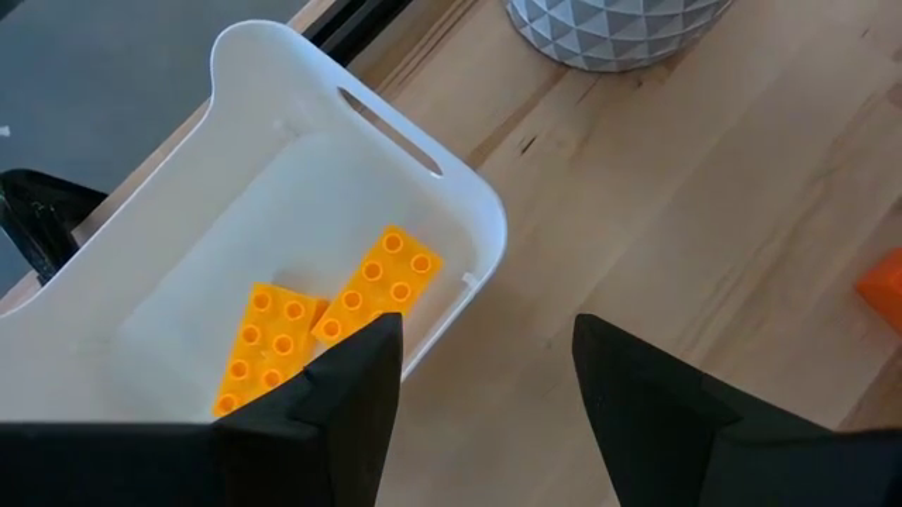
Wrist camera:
- Find the distance between the white tray seen at column 283, row 185 and the camera. In cm, please. Digits only.
= 24.3
- what in-plane offset gets the end effector aligned with the white tray seen at column 283, row 185 in the wrist cam view
In cm, please.
= 10.1 left and 0.9 up
